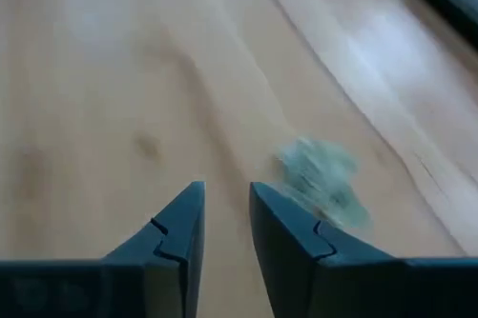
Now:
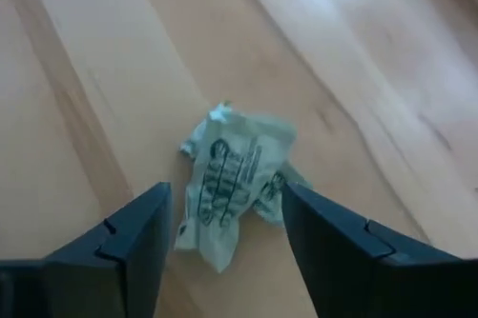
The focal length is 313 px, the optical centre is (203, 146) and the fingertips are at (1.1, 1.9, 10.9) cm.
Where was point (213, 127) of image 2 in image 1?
[301, 148]
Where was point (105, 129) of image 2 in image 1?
[231, 141]
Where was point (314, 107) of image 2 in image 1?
[372, 149]
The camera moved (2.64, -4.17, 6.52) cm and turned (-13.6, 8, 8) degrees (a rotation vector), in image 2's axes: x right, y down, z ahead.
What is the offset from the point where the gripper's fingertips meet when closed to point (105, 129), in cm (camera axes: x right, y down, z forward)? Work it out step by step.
Same point in image 1: (231, 141)
Lens distortion: small
Corrected for the turn = (231, 141) rotated by (13.6, -8, -8) degrees = (181, 64)
Parallax in x = 181 - 105 = 76 px
Pixels from centre = 181 - 203 = -22 px
Depth = (focal length · move right - pixels from centre · move ahead) / parallax = (313 · 2.64 - (-22) · 6.52) / 76 = (826.32 - (-143.44)) / 76 = 969.76 / 76 = 12.8 cm
Right of the camera = (x - centre x) · depth / focal length = (105 - 203) · 12.8 / 313 = -4.0 cm
Down from the camera = (y - centre y) · depth / focal length = (129 - 146) · 12.8 / 313 = -0.7 cm
Offset = (right, down, depth) - fingertips = (-4.0, -0.7, 12.8) - (1.1, 1.9, 10.9) = (-5.1, -2.6, 1.9) cm
Between the fingers? no
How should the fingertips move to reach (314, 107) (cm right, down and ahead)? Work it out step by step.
Same point in image 1: (372, 149)
Lens distortion: small
Corrected for the turn = (372, 149) rotated by (13.6, -8, -8) degrees = (317, 56)
Parallax in y = 56 - 107 = -51 px
Pixels from centre = 56 - 146 = -90 px
Depth = (focal length · move down - pixels from centre · move ahead) / parallax = (313 · (-4.17) - (-90) · 6.52) / (-51) = (-1305.21 - (-586.8)) / (-51) = -718.41 / (-51) = 14.1 cm
Right of the camera = (x - centre x) · depth / focal length = (314 - 203) · 14.1 / 313 = 5.0 cm
Down from the camera = (y - centre y) · depth / focal length = (107 - 146) · 14.1 / 313 = -1.8 cm
Offset = (right, down, depth) - fingertips = (5.0, -1.8, 14.1) - (1.1, 1.9, 10.9) = (3.9, -3.7, 3.2) cm
Between the fingers? no
